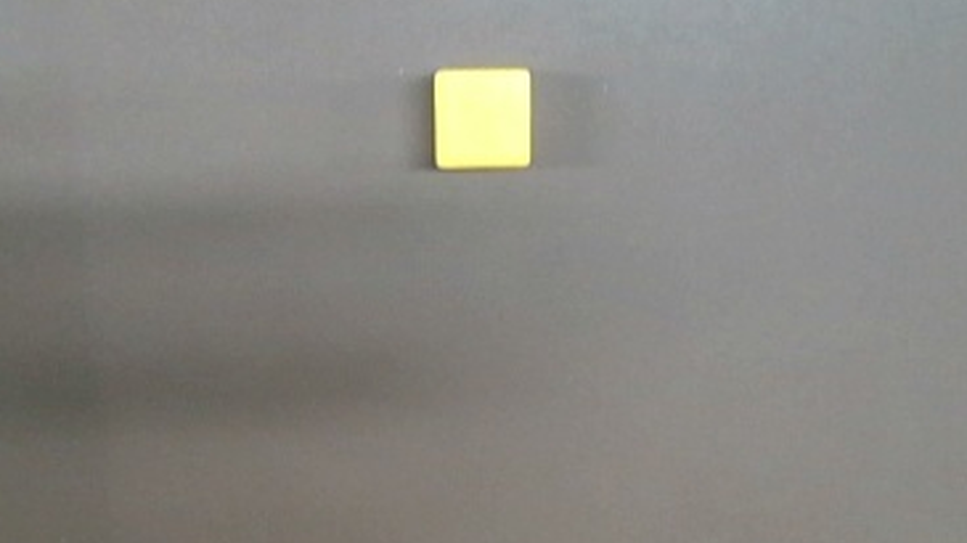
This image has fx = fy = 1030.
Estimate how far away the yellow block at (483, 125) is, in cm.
53.0
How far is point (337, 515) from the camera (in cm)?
63.6
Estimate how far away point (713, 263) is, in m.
0.589
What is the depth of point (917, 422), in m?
0.603
